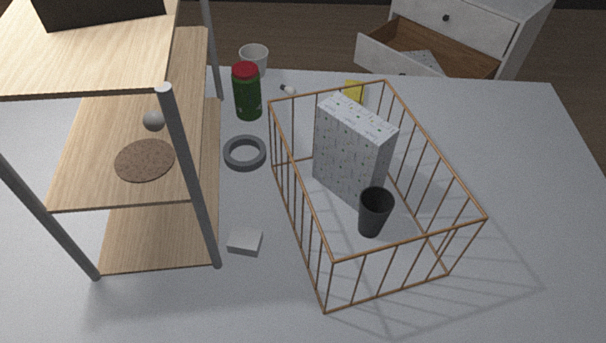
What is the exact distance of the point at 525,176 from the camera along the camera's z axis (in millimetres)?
950

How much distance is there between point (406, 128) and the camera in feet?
3.435

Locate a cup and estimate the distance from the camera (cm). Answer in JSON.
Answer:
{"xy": [374, 204], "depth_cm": 81.6}

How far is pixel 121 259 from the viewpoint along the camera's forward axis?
2.529 ft

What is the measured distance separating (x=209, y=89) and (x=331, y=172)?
495 mm

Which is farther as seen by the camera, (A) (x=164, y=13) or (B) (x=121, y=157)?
(B) (x=121, y=157)

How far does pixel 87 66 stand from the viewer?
46.4 cm

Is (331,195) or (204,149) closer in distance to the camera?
(331,195)

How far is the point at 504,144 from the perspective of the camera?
1018 millimetres

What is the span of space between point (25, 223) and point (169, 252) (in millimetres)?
328

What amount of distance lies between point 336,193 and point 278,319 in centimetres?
30.9

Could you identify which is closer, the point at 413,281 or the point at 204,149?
the point at 413,281

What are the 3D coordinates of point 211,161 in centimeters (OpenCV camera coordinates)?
(-22.0, -2.3, 94.2)

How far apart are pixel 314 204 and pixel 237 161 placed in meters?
0.211

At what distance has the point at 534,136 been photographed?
104.0 centimetres

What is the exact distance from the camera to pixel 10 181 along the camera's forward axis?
51.7 cm

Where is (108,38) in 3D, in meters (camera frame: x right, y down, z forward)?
(-0.251, -0.172, 0.504)

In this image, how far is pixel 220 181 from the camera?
91.6cm

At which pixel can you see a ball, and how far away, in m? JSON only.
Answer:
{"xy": [154, 121], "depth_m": 0.672}

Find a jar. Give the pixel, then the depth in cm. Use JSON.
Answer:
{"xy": [246, 90], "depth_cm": 96.3}
